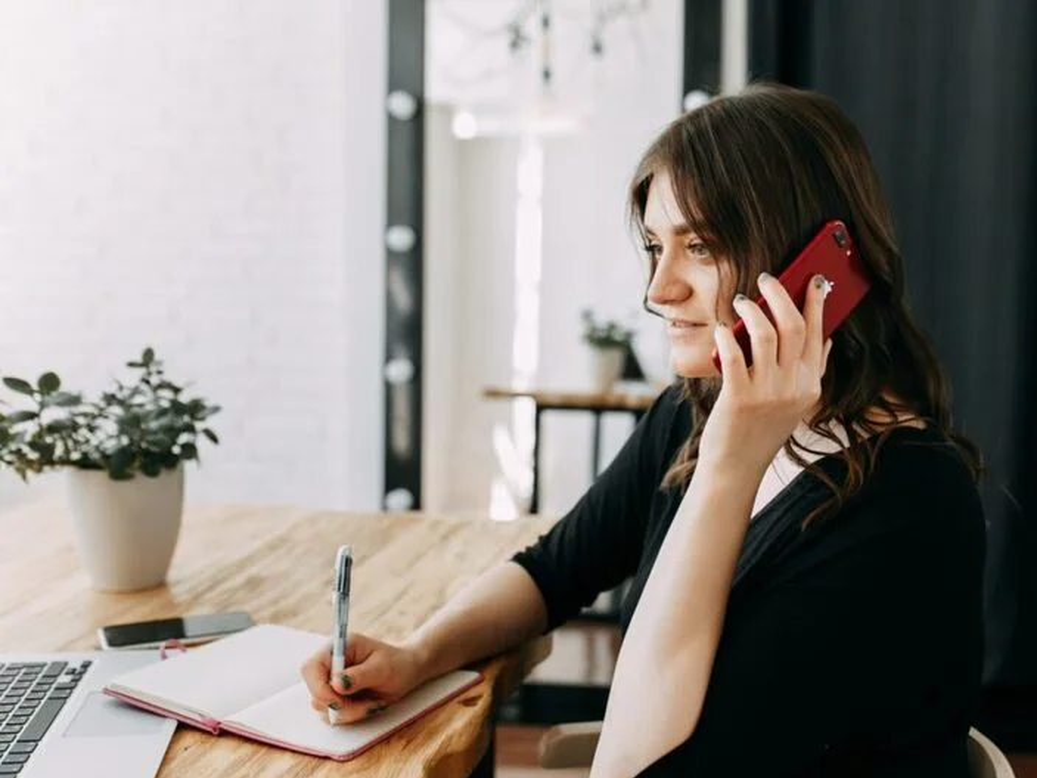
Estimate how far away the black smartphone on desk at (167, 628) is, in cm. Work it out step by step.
Endpoints: (99, 640), (254, 622)
Real span ≈ 17.3 cm
Apparent span = sqrt((254 - 99)^2 + (640 - 622)^2) = 156 px
Focal length ≈ 1130 px
Depth = focal length * real span / apparent span = 1130 * 17.3 / 156 = 125.3 cm
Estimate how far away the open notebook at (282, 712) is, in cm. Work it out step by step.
Endpoints: (107, 691), (478, 674)
Real span ≈ 35.5 cm
Apparent span = sqrt((478 - 107)^2 + (691 - 674)^2) = 371 px
Depth = focal length * real span / apparent span = 1130 * 35.5 / 371 = 108.1 cm
